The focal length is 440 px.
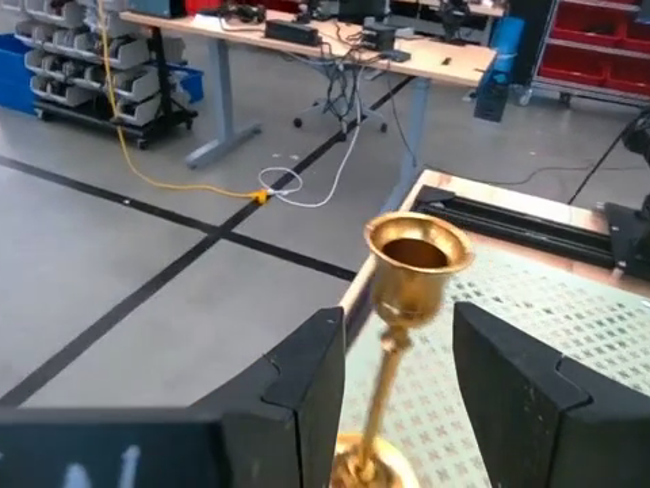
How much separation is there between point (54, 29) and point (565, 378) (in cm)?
322.8

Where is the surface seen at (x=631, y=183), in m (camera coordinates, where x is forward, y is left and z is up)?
(2.822, -2.103, 0.415)

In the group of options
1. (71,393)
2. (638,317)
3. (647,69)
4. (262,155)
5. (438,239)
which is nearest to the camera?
(438,239)

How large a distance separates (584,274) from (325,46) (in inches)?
65.32

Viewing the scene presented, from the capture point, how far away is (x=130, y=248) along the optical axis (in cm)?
200.2

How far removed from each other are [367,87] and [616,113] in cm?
241.2

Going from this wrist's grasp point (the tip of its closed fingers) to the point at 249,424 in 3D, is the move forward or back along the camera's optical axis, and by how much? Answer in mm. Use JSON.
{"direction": "back", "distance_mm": 63}

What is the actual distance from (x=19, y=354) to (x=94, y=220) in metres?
0.793

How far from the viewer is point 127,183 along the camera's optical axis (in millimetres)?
2453

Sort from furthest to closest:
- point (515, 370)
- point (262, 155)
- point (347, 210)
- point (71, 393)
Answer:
1. point (262, 155)
2. point (347, 210)
3. point (71, 393)
4. point (515, 370)

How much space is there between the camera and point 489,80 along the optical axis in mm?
2175

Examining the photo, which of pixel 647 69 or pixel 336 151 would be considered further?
pixel 647 69

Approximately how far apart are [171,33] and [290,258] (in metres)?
1.632

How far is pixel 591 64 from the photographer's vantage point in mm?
3773

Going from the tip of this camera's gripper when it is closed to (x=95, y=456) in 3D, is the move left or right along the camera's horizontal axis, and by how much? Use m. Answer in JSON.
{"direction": "left", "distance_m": 0.038}

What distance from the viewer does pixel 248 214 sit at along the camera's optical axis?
7.451ft

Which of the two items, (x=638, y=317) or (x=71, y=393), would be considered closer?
(x=638, y=317)

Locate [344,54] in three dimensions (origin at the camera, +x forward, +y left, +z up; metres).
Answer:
(1.878, -0.087, 0.808)

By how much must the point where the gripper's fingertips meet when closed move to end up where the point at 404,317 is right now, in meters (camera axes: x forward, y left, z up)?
(0.011, -0.002, 0.000)

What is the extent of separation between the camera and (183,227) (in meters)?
2.155

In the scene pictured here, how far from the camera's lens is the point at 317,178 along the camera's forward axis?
8.610 ft

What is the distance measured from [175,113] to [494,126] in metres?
2.441

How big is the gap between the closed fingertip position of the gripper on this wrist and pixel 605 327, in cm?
29.4

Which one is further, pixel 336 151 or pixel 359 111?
pixel 359 111

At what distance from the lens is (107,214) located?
2207 millimetres

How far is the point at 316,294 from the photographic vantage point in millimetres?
1812

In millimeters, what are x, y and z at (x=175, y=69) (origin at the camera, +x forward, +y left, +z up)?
(3006, 987, 1157)
